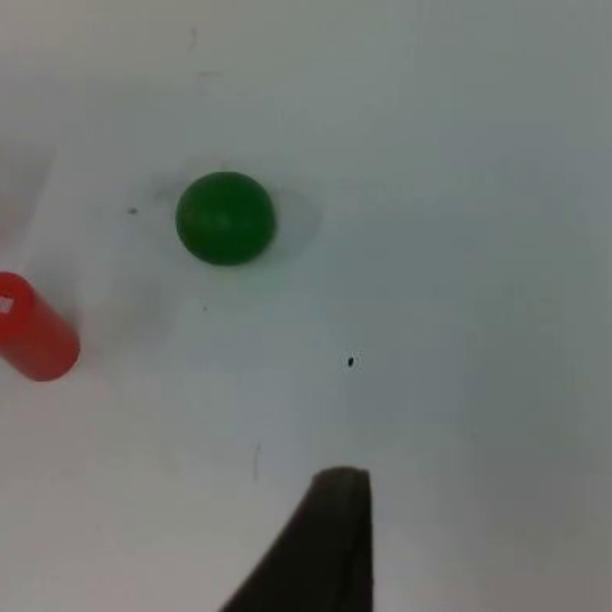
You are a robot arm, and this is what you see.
[request] Range to the ball?
[reply] 17.0 inches
[request] the ball how wide
[reply] 1.8 inches
[request] how far between the ball at (226, 218) and the cylinder at (19, 327)
[reply] 3.8 inches
